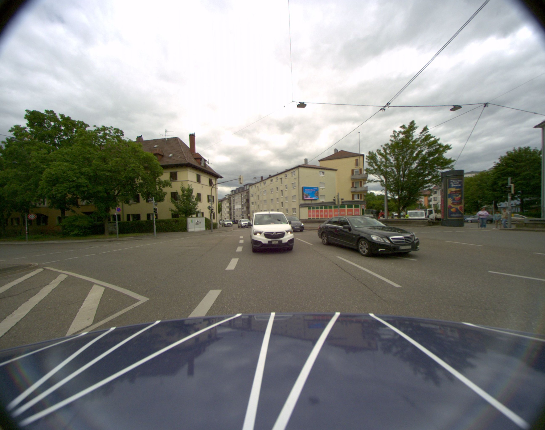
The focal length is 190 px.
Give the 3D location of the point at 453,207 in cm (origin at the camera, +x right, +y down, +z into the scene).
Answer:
(1525, -78, 1619)

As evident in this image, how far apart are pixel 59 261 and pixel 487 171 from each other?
2601 inches

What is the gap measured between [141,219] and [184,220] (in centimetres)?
1008

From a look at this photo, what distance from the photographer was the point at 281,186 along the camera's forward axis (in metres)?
49.0

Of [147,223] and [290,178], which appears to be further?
[290,178]

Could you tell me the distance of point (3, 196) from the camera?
72.9 feet

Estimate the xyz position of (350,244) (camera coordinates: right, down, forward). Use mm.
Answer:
(2980, 1058, 7408)

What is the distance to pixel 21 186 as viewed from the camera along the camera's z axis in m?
20.2

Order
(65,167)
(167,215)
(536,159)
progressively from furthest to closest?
(536,159) > (167,215) > (65,167)

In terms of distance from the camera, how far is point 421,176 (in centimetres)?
1944

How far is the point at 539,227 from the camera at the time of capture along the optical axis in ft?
37.4

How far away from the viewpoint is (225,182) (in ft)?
70.8

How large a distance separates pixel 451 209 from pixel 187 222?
2660 centimetres

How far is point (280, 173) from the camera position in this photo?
160ft

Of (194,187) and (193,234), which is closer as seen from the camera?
(193,234)

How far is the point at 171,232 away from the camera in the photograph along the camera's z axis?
73.6ft

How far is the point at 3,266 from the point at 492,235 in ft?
81.5

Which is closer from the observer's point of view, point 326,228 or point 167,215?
point 326,228

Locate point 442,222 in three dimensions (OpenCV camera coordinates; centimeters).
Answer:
(1506, 51, 1704)

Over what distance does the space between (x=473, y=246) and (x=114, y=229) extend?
34681mm

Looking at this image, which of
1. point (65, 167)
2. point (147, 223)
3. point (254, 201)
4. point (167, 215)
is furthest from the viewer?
point (254, 201)

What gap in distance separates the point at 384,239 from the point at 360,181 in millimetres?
41665

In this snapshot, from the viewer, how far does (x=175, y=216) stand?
89.2 ft
